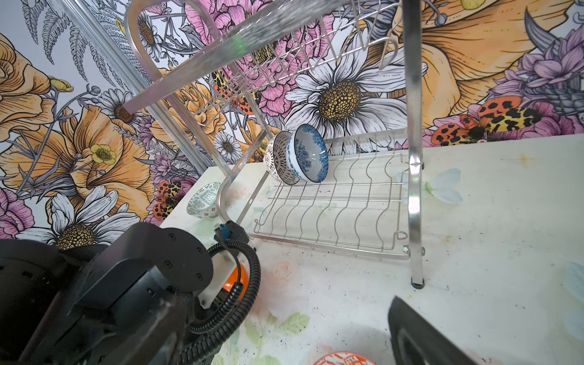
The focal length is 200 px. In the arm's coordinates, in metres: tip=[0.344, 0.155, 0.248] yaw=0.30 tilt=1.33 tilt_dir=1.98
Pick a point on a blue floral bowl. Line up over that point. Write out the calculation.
Blue floral bowl: pixel (307, 156)
Going straight down, the gripper lands: below the image
Offset right in the image ≈ -0.016 m
Offset up in the image ≈ 0.374 m
Image right, in the arm's axes = (cos(yaw), sin(yaw)) = (cos(0.30), sin(0.30)) = (0.955, 0.296)
Image up, in the arm's axes = (-sin(yaw), cos(yaw)) = (-0.296, 0.955)
Move = offset right × image right + offset up × image up = -0.016 × (0.955, 0.296) + 0.374 × (-0.296, 0.955) = (-0.126, 0.352) m
Target = tip + move = (0.344, 0.155) + (-0.126, 0.352) = (0.218, 0.507) m
Distance to move = √((-0.126)² + 0.352²) = 0.374 m
Lined up already (within 0.02 m)? 0.374 ≥ 0.02, so no
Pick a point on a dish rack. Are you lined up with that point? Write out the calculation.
Dish rack: pixel (362, 190)
Going straight down, the gripper lands: below the image
Offset right in the image ≈ 0.077 m
Offset up in the image ≈ 0.293 m
Image right, in the arm's axes = (cos(yaw), sin(yaw)) = (cos(0.30), sin(0.30)) = (0.955, 0.296)
Image up, in the arm's axes = (-sin(yaw), cos(yaw)) = (-0.296, 0.955)
Move = offset right × image right + offset up × image up = 0.077 × (0.955, 0.296) + 0.293 × (-0.296, 0.955) = (-0.013, 0.303) m
Target = tip + move = (0.344, 0.155) + (-0.013, 0.303) = (0.331, 0.458) m
Distance to move = √((-0.013)² + 0.303²) = 0.303 m
Lined up (within 0.02 m)? 0.303 ≥ 0.02, so no
